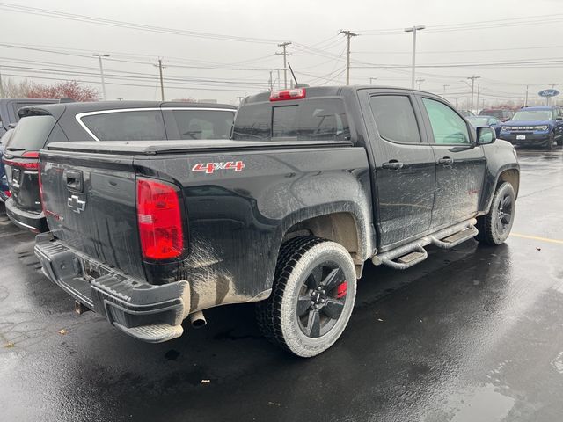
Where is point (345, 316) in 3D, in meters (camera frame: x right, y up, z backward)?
(0.49, -0.81, -3.34)

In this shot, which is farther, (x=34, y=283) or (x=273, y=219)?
(x=34, y=283)

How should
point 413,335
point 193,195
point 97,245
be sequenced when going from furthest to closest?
point 413,335 > point 97,245 > point 193,195

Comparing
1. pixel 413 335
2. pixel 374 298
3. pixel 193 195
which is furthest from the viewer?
pixel 374 298

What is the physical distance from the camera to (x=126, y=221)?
242 cm

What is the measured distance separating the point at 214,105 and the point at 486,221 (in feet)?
13.4

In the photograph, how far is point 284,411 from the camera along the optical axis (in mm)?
2572

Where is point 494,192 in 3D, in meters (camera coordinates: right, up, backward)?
(2.63, 0.22, -5.33)

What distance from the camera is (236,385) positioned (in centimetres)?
283

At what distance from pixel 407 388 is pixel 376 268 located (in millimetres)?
2322

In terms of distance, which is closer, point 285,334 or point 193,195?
point 193,195

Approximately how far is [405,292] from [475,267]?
45.8 inches

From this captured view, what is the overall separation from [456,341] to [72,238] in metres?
2.95

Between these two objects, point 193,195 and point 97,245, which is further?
point 97,245

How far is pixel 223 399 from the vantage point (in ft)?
8.84

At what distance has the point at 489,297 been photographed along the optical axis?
4.09 meters

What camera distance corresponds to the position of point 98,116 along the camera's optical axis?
5.23 m

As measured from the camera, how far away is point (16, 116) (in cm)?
1037

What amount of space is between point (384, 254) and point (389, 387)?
4.06ft

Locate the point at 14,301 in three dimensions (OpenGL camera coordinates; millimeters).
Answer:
(-2608, -890, -4219)

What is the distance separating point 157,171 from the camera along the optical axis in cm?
225

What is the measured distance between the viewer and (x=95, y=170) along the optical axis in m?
2.63

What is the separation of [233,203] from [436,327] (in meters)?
2.12
